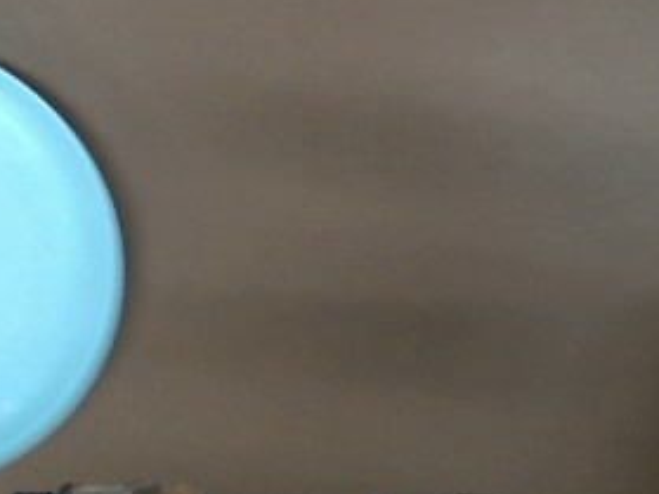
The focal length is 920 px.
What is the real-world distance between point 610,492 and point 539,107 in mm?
196

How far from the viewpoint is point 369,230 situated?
40.8cm

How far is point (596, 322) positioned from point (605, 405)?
43 millimetres

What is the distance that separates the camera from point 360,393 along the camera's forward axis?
424mm

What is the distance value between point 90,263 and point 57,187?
3.4cm

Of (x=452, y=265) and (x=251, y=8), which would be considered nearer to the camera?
(x=251, y=8)

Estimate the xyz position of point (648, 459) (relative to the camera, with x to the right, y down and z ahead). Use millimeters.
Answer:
(158, 105, 461)

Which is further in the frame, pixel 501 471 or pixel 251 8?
pixel 501 471

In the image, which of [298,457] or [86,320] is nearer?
[86,320]

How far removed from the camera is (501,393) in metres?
0.437

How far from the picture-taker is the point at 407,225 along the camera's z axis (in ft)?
1.348

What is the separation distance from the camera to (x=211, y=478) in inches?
16.49

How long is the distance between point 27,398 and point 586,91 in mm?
279

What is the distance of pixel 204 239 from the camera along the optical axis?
0.395 meters

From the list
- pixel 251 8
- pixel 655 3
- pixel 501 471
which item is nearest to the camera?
pixel 251 8

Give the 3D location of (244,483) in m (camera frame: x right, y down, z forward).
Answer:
(-0.039, 0.108, 0.422)

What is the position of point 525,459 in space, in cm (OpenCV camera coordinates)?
(9.4, 10.2, 44.7)

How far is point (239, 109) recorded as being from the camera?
15.20 inches

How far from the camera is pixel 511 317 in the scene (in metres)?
0.430

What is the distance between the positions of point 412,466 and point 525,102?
17.7 centimetres

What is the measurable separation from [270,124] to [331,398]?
128 mm

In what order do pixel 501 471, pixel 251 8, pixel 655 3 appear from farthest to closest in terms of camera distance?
pixel 501 471, pixel 655 3, pixel 251 8

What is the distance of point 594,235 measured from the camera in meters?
0.429
